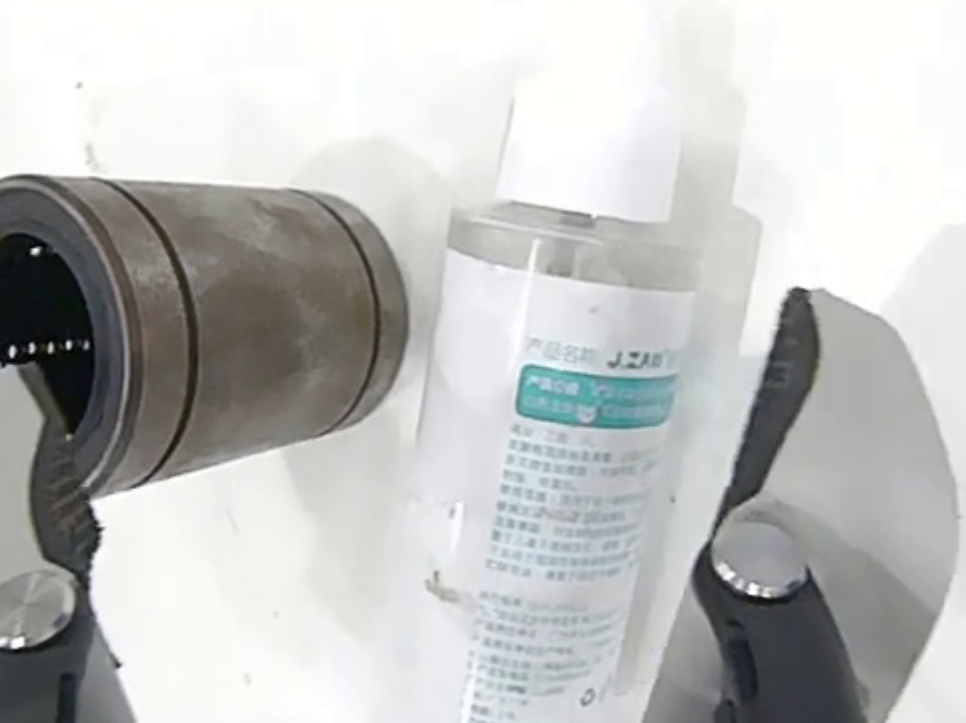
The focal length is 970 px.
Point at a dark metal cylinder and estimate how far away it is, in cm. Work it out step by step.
Location: (221, 325)
Endpoints: (159, 482), (177, 182)
Span in the image = sqrt((177 - 159)**2 + (482 - 182)**2) = 301 px
Real span ~ 4.7 cm
Distance = focal length * real span / span in the image = 970 * 4.7 / 301 = 15.1 cm
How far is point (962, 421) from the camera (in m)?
0.140
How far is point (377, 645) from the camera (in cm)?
20.4
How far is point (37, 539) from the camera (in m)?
0.089
